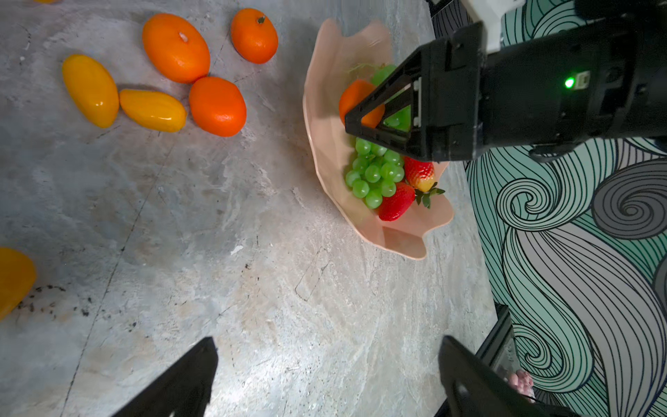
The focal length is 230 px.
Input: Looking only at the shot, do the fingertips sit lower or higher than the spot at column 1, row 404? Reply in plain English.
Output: The fingertips are higher in the shot.
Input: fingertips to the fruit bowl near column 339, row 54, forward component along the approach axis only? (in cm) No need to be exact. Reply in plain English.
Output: The forward offset of the fruit bowl near column 339, row 54 from the gripper's fingertips along the gripper's axis is 23cm.
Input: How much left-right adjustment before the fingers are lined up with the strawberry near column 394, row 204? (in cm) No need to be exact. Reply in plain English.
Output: The left/right gap between the gripper fingers and the strawberry near column 394, row 204 measures 8cm to the right.
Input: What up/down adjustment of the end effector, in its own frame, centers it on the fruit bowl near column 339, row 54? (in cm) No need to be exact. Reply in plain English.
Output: For the arm to point straight at the fruit bowl near column 339, row 54, its up/down shift in the gripper's frame is 12cm up.
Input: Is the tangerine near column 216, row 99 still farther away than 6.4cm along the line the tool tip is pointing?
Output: yep
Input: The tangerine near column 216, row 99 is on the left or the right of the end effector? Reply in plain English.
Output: In this image, the tangerine near column 216, row 99 sits on the gripper's left.
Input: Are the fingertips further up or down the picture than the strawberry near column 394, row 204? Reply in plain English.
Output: The fingertips are further down in the picture.
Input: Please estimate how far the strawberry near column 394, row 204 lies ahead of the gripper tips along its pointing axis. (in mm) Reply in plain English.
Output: The axial distance from the jaws to the strawberry near column 394, row 204 is 180mm.
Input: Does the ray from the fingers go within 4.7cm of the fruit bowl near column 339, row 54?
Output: nope
